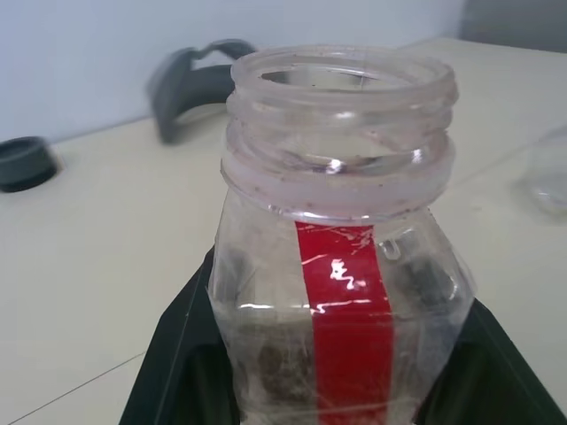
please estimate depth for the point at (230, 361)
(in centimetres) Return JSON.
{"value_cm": 6.3}
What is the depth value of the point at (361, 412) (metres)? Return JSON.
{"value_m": 0.062}
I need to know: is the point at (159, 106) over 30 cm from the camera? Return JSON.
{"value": true}
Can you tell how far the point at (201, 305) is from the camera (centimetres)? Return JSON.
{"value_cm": 6.6}
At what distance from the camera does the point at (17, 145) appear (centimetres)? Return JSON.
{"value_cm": 40.6}
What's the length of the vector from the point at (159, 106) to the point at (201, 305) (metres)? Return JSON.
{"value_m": 0.432}
